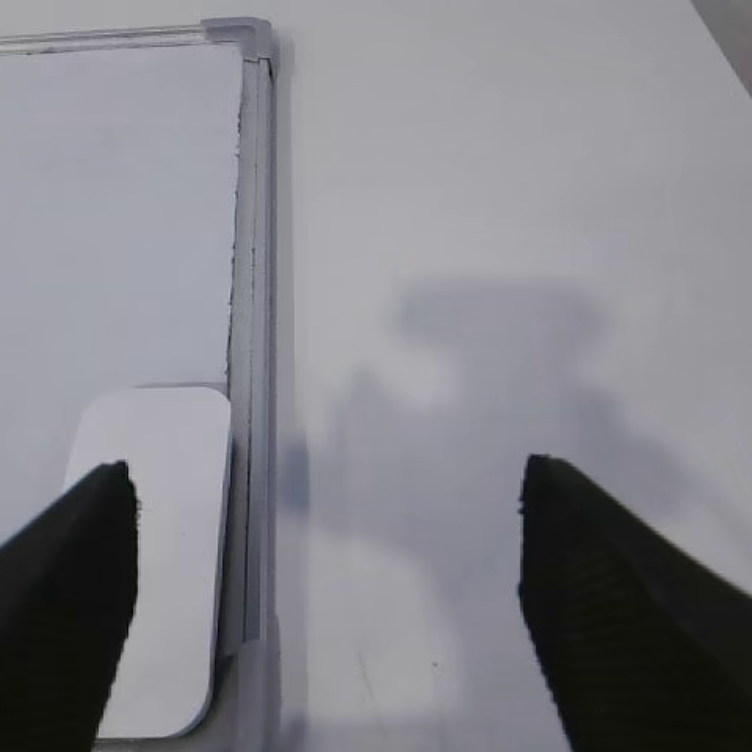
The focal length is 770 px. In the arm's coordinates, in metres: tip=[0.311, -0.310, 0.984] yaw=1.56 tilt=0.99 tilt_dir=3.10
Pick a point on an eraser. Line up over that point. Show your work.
Eraser: at (165, 502)
Going straight down, the gripper lands at: (297, 700)
Gap right in the picture ≈ -0.051 m
Gap up in the picture ≈ 0.062 m
Picture right, in the arm's axes = (cos(yaw), sin(yaw)) = (cos(1.56), sin(1.56)) = (0.011, 1.000)
Picture up, in the arm's axes = (-sin(yaw), cos(yaw)) = (-1.000, 0.011)
Move = gap right · picture right + gap up · picture up = -0.051 · (0.011, 1.000) + 0.062 · (-1.000, 0.011) = (-0.063, -0.050) m
Target = tip + move = (0.311, -0.310) + (-0.063, -0.050) = (0.248, -0.360) m
Length of the move = √((-0.063)² + (-0.050)²) = 0.080 m
Lined up before the move (within 0.02 m)? 0.080 ≥ 0.02, so no
